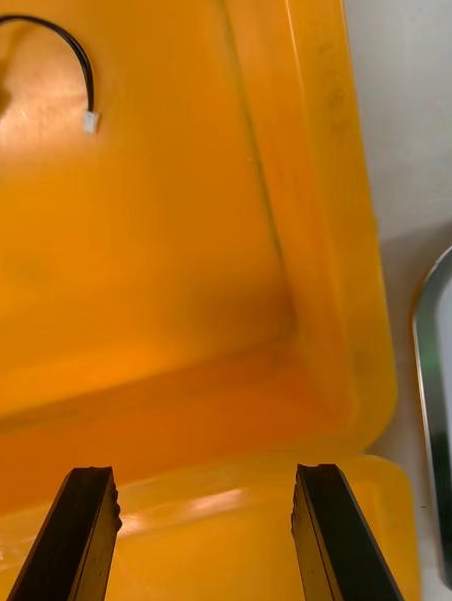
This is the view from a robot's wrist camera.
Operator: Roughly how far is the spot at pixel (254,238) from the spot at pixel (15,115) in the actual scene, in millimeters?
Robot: 115 mm
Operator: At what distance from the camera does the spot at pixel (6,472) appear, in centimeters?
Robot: 18 cm
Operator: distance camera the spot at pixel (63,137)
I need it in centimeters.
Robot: 16 cm
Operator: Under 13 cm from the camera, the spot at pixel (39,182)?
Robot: no
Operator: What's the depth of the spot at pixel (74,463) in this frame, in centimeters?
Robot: 18 cm
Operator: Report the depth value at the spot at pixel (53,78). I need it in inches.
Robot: 6 in
